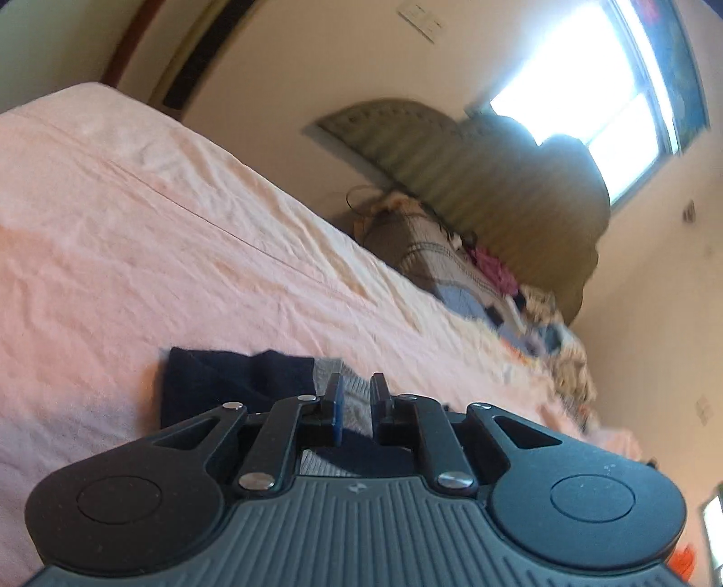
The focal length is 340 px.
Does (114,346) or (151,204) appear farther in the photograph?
(151,204)

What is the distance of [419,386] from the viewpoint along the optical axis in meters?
0.37

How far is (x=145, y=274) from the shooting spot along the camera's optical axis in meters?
0.21

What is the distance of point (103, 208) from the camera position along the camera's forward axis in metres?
0.20

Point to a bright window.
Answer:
[588,90]

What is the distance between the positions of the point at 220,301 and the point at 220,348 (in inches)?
1.72

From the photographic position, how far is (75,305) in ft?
0.49

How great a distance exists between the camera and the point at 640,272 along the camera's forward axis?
1.78 metres

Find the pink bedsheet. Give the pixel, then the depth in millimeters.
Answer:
[181,235], 255 millimeters

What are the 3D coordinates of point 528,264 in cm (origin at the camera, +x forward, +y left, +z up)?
(156.3, -87.2, 18.5)

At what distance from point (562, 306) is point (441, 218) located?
113.6cm

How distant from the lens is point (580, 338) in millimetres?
2052

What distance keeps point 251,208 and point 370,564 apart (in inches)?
14.65

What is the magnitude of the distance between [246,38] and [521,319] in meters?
1.39

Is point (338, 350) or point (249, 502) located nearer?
point (249, 502)

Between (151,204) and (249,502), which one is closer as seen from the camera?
(249,502)

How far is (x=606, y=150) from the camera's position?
4.005ft

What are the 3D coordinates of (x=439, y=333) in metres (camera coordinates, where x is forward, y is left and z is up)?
(0.514, -0.127, -0.051)

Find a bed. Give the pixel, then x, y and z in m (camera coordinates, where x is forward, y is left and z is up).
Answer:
(136, 217), at (0.225, 0.181, 0.068)

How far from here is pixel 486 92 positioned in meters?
1.01
